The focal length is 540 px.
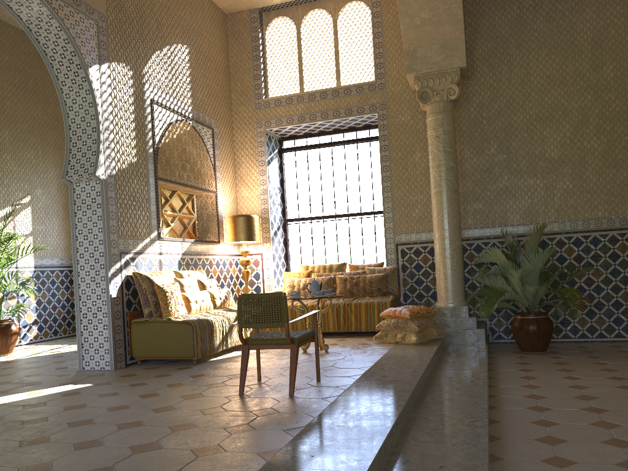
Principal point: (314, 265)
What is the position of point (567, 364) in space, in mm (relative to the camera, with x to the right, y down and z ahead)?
(4224, 1645, 9045)

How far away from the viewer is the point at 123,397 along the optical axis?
6705mm

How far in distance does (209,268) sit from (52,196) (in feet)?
18.4

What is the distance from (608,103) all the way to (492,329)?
5.18 metres

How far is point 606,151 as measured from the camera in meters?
11.1

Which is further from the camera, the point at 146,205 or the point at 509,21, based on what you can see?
the point at 509,21

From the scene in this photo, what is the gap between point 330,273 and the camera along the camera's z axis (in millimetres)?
12532

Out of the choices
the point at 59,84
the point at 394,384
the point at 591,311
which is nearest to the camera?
the point at 394,384

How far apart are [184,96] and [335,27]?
13.8 ft

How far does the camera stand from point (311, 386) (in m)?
6.78

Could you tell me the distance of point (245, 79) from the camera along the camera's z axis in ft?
44.3

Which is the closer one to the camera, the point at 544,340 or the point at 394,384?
the point at 394,384

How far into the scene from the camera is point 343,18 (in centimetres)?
1304

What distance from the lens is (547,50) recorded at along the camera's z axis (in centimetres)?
1140

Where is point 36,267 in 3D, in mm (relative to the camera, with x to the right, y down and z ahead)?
(-7082, 32, 13857)

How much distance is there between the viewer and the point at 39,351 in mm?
12015

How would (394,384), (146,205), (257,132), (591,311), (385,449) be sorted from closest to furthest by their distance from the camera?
(385,449) → (394,384) → (146,205) → (591,311) → (257,132)

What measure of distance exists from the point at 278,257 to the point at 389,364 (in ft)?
20.9

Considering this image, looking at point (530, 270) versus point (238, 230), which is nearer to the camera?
point (530, 270)

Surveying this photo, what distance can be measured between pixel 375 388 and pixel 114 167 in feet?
19.1

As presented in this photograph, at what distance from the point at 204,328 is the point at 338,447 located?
5084 millimetres

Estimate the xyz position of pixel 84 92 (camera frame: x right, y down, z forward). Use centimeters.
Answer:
(-371, -280, 877)

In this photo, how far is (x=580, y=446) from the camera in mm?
5130
